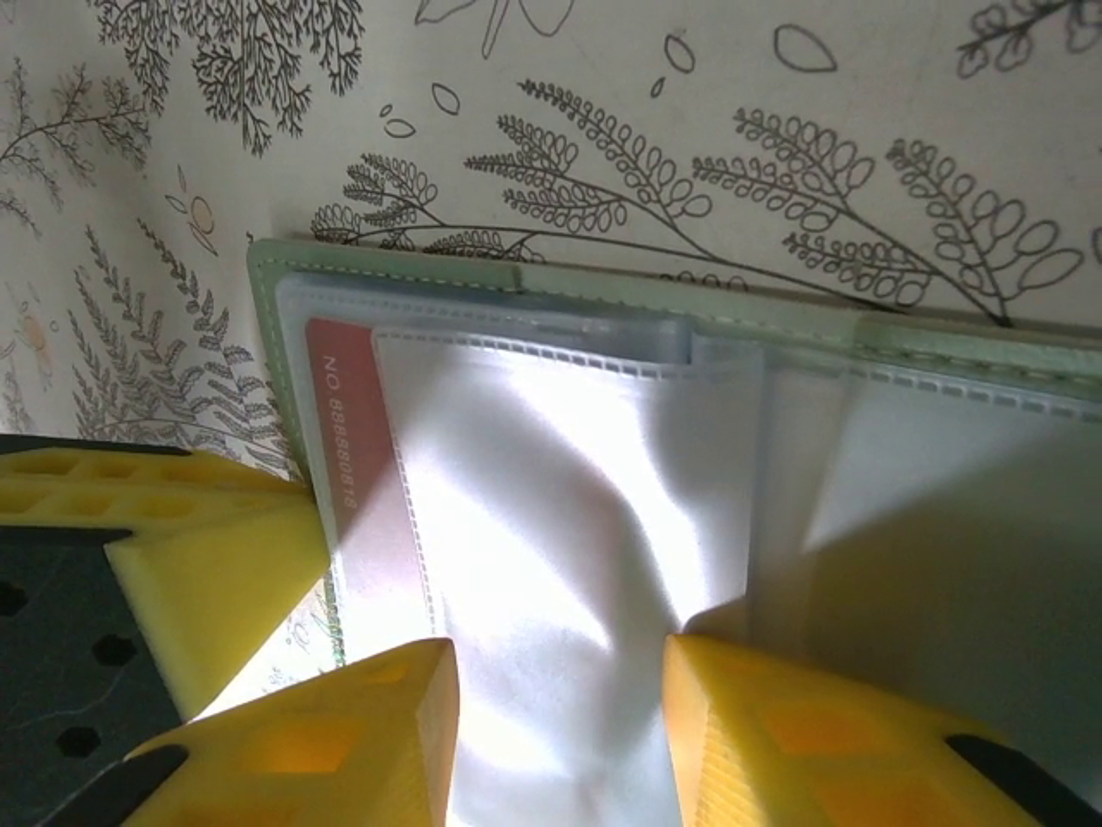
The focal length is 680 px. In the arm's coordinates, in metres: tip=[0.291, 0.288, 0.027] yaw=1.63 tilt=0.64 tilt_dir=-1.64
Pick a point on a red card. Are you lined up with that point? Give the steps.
Red card: pixel (353, 448)
Spot straight below the gripper: (597, 636)
Error right in the picture ~ -0.048 m
Error up in the picture ~ 0.020 m
Picture right, in the arm's axes = (cos(yaw), sin(yaw)) = (cos(1.63), sin(1.63)) = (-0.059, 0.998)
Picture up, in the arm's axes = (-sin(yaw), cos(yaw)) = (-0.998, -0.059)
Move = error right * picture right + error up * picture up = -0.048 * (-0.059, 0.998) + 0.020 * (-0.998, -0.059) = (-0.017, -0.049) m
Target = tip + move = (0.291, 0.288) + (-0.017, -0.049) = (0.274, 0.239) m
Length of the move = sqrt((-0.017)**2 + (-0.049)**2) = 0.052 m
Lined up (within 0.02 m)? 0.052 >= 0.02, so no
